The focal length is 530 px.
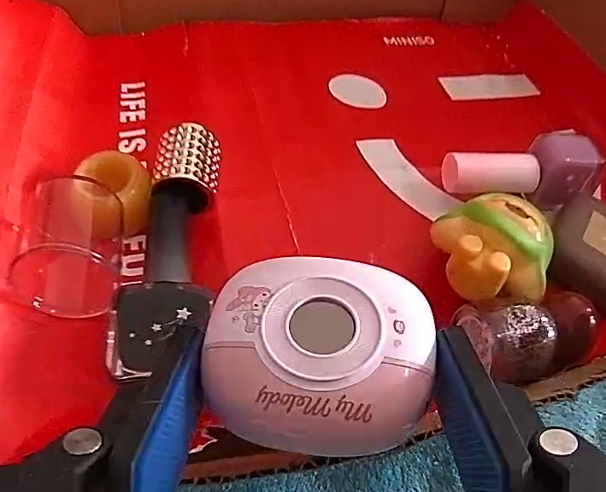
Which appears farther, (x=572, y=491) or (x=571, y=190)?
(x=571, y=190)

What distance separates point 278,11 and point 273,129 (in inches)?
4.32

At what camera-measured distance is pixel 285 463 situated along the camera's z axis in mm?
120

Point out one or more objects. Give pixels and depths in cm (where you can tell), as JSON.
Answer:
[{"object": "clear glass", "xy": [64, 257]}, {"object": "gold-headed microphone", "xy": [185, 171], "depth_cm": 19.2}, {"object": "amber ring", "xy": [113, 185]}]

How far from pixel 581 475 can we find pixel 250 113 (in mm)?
220

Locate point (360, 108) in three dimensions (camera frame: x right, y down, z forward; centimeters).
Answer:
(2.9, -7.0, 26.4)

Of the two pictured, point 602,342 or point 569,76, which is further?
point 569,76

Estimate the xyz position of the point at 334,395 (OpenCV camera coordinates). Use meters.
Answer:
(0.006, 0.029, 0.099)

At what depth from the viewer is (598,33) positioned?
0.270 m

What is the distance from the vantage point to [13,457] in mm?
133

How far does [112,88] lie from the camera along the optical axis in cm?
25.8

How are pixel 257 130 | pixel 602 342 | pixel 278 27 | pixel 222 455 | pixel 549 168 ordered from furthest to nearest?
pixel 278 27 → pixel 257 130 → pixel 549 168 → pixel 602 342 → pixel 222 455

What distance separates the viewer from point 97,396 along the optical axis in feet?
0.515

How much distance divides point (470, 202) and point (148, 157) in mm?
139

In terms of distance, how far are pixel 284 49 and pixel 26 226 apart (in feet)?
0.588

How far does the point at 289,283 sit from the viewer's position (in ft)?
0.373

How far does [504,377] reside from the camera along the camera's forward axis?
0.157 m

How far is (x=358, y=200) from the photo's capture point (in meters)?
0.222
